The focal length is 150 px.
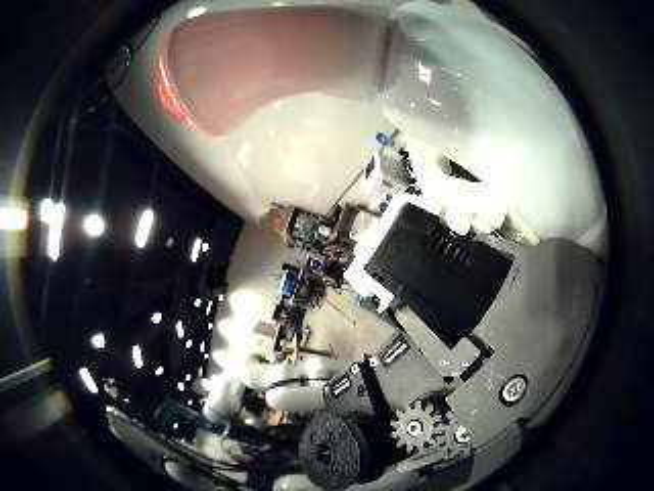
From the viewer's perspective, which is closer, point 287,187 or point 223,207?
point 287,187

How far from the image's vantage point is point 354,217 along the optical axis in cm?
163.7

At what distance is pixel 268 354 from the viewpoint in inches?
189.09

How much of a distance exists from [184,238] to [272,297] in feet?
11.99

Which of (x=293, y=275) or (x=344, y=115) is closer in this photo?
(x=344, y=115)

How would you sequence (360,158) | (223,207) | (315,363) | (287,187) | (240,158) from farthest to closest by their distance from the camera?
(223,207) > (287,187) > (240,158) > (360,158) > (315,363)

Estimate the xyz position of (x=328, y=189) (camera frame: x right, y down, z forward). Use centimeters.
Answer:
(2.8, -57.5, 163.2)

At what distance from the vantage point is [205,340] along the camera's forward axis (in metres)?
4.40

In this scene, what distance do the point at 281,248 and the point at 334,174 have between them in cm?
520.9

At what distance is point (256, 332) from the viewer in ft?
15.49

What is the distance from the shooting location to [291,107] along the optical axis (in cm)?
75.4

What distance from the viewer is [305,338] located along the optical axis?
3.99 meters

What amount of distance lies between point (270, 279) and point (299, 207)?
13.745 feet

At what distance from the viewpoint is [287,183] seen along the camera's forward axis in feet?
5.85

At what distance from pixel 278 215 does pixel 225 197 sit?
217.2cm

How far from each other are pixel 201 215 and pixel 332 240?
4.11 m

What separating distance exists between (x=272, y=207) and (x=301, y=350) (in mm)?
2557

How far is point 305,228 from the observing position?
5.494ft

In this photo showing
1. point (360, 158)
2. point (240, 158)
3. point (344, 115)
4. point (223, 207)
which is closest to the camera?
point (344, 115)

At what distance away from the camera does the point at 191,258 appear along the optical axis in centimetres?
314.2

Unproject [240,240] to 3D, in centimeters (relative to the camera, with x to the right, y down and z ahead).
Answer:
(-363.4, -7.2, 608.4)

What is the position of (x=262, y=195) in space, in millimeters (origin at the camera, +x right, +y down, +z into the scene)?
(-1068, -794, 2460)

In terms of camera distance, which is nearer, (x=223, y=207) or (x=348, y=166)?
(x=348, y=166)
